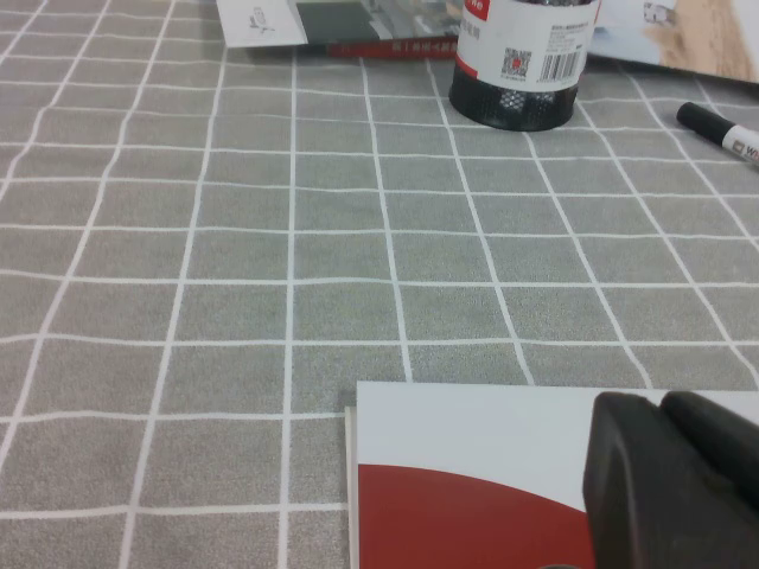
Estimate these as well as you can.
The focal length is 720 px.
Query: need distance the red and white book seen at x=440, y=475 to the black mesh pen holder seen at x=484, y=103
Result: 279 mm
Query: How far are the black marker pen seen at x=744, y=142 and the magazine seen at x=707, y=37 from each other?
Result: 161 mm
